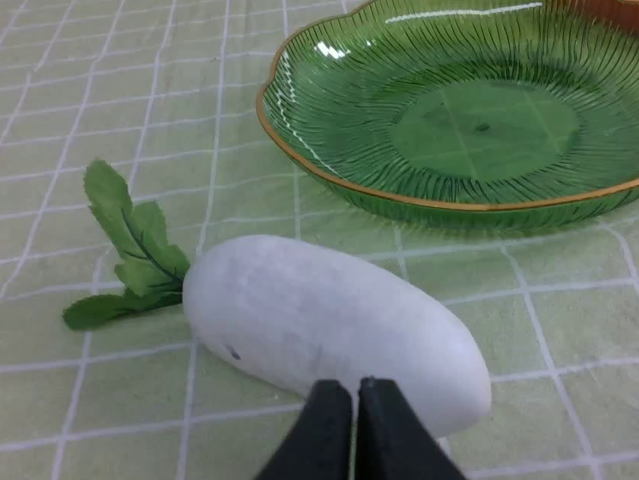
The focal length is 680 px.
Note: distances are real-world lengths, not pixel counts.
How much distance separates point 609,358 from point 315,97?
237mm

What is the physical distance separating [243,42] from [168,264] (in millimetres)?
278

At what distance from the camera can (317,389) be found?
0.110 meters

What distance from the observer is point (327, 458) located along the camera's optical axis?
0.087 m

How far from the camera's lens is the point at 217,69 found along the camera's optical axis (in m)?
0.500

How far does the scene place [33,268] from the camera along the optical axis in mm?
351

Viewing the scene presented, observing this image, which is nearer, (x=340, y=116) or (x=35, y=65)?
(x=340, y=116)

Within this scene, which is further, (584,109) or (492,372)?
(584,109)

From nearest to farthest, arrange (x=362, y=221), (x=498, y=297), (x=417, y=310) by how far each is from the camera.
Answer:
(x=417, y=310) → (x=498, y=297) → (x=362, y=221)

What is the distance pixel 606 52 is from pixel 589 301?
0.665ft

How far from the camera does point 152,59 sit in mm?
525

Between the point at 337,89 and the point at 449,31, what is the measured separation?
8.8cm

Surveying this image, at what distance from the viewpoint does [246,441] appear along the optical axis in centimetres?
25.6

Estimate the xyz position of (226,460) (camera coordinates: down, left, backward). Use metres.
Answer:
(0.081, 0.034, -0.252)

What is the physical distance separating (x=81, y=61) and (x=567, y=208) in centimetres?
39.8

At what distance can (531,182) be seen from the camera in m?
0.353

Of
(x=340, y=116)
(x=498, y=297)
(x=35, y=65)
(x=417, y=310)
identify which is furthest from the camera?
(x=35, y=65)

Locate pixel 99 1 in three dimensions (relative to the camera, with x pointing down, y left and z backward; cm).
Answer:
(-21.3, 19.7, -63.1)

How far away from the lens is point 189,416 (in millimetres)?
269

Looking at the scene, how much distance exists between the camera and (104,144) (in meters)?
0.439

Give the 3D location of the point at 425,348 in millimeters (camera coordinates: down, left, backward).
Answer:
(35, -34, -220)

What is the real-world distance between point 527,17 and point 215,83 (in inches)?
8.39

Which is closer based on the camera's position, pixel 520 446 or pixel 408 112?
pixel 520 446
